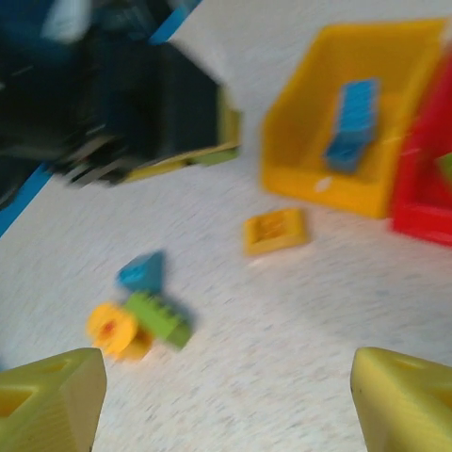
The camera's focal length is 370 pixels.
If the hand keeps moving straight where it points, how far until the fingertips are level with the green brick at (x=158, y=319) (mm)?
191 mm.
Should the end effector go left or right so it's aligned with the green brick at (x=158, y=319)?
Left.
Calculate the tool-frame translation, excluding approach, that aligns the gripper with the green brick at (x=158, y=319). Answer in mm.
Left by 58 mm / down by 145 mm.
